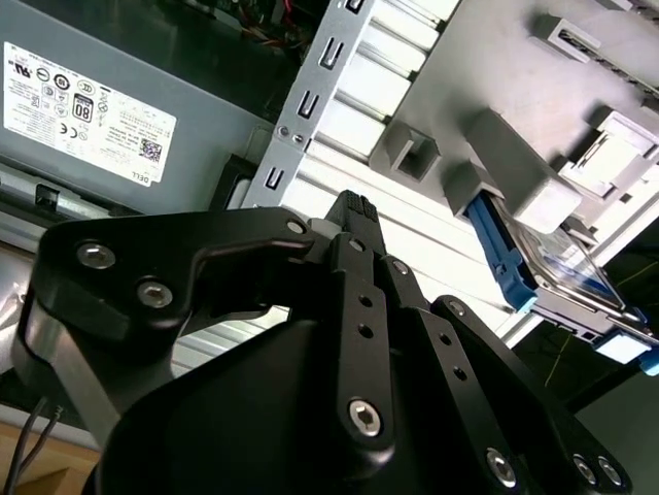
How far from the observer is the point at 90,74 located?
0.182m

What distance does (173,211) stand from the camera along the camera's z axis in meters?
0.219

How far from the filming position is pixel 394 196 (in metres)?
0.384

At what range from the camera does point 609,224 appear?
389 mm

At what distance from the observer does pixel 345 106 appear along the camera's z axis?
340 millimetres

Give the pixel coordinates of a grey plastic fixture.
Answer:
(494, 62)

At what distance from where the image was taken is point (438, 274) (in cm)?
43.2

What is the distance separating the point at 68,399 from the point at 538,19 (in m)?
0.353

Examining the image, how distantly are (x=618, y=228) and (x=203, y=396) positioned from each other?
446 millimetres

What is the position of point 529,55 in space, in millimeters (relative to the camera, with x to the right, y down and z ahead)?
(153, -144, 306)

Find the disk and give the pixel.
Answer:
[564,273]

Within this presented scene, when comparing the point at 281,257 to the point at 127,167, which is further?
the point at 127,167

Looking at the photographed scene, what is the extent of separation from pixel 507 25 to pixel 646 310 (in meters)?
1.625

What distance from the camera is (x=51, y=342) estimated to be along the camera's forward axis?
0.073 metres

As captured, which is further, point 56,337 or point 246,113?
point 246,113

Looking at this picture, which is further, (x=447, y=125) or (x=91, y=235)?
(x=447, y=125)

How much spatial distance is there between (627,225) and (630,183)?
0.056 meters

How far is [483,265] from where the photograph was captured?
1.386 ft

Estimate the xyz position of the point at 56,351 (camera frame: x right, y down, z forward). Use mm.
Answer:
(-49, 19, 73)
